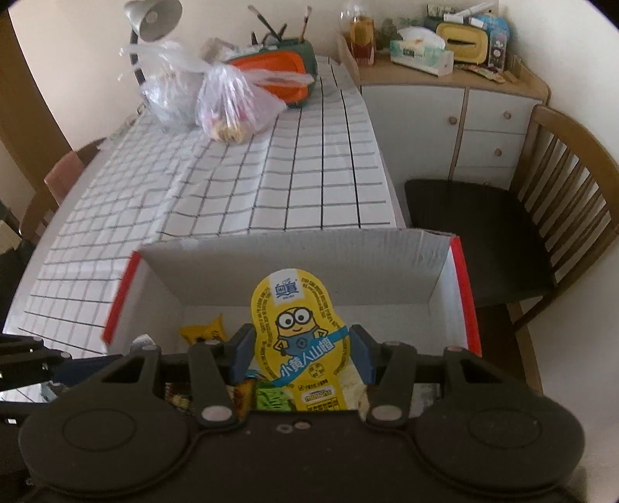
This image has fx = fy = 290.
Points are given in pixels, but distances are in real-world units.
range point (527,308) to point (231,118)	103.1 centimeters
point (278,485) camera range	3.8 centimeters
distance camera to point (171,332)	28.2 centimeters
